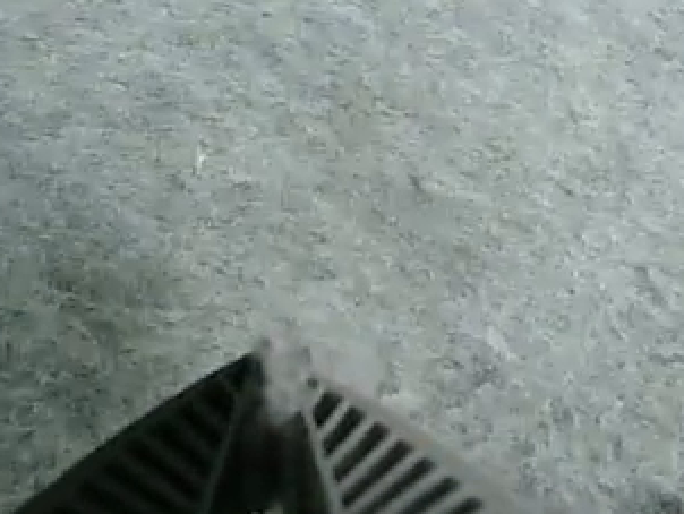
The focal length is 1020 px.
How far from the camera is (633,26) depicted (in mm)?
344

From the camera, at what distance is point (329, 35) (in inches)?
11.74

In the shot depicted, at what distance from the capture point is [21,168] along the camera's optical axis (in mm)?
241

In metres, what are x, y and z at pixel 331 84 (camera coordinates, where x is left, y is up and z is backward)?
(0.003, 0.049, -0.286)

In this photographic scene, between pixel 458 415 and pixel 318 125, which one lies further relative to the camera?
pixel 318 125

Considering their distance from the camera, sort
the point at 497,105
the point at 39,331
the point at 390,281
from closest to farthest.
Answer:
the point at 39,331, the point at 390,281, the point at 497,105

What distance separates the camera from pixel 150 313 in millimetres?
230

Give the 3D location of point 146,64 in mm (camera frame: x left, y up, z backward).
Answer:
(52, 51, -270)

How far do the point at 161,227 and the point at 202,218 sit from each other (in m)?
0.01

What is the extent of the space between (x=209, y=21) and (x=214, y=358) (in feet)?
0.35

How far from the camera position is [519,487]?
0.23m

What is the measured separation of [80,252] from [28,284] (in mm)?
14

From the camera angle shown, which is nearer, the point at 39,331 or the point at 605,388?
the point at 39,331

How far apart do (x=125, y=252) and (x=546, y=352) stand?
4.19 inches

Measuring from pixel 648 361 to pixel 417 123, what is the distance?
0.09 meters

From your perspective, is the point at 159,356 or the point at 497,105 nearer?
the point at 159,356

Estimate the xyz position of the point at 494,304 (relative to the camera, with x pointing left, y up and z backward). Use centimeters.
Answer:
(-3.9, -1.2, -26.1)

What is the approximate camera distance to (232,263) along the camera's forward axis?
0.24 metres

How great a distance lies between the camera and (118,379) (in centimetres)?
22.0

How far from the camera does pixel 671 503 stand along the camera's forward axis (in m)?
0.24

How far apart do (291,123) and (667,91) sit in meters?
0.13

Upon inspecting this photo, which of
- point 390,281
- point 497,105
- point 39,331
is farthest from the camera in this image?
point 497,105

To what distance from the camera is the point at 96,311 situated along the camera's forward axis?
0.743 ft
